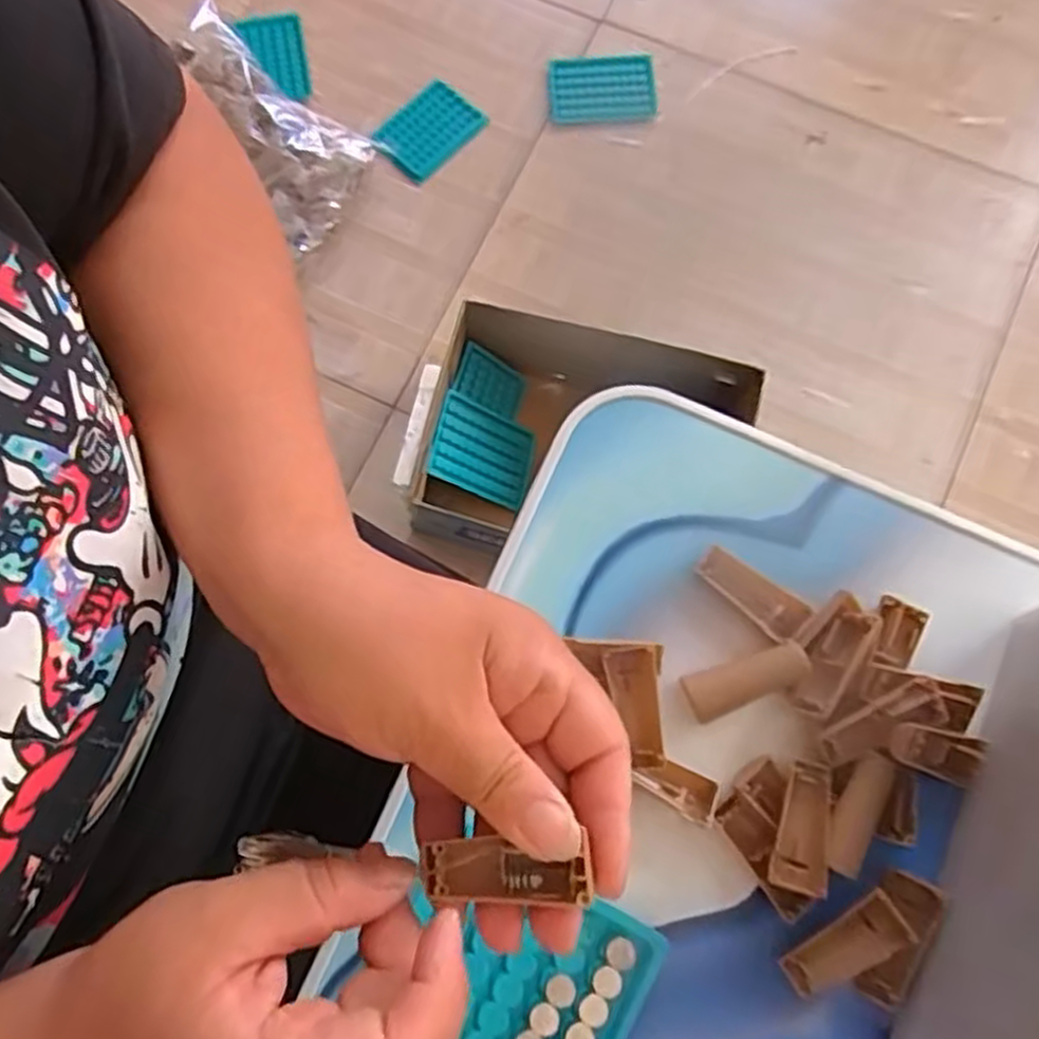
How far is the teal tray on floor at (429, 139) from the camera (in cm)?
102.0
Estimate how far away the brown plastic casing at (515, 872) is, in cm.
23.7
